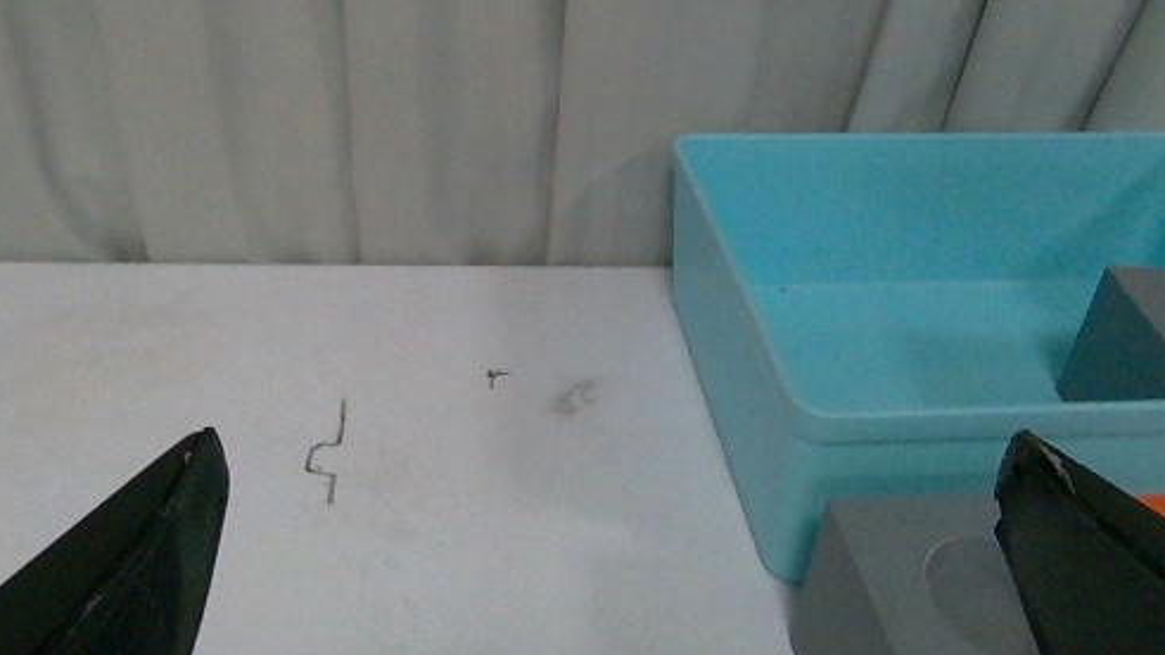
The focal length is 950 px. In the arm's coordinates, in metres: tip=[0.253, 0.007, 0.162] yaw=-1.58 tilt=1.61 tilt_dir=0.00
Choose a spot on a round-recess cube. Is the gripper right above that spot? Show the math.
Round-recess cube: at (924, 644)
Where the gripper would land: below the picture
Gap right in the picture ≈ 0.121 m
Gap up in the picture ≈ 0.113 m
Picture right, in the arm's axes = (cos(yaw), sin(yaw)) = (cos(-1.58), sin(-1.58)) = (-0.009, -1.000)
Picture up, in the arm's axes = (-sin(yaw), cos(yaw)) = (1.000, -0.009)
Move = gap right * picture right + gap up * picture up = 0.121 * (-0.009, -1.000) + 0.113 * (1.000, -0.009) = (0.112, -0.122) m
Target = tip + move = (0.253, 0.007) + (0.112, -0.122) = (0.365, -0.115) m
Length of the move = sqrt(0.112^2 + (-0.122)^2) = 0.166 m
Lined up (within 0.02 m)? 0.166 >= 0.02, so no
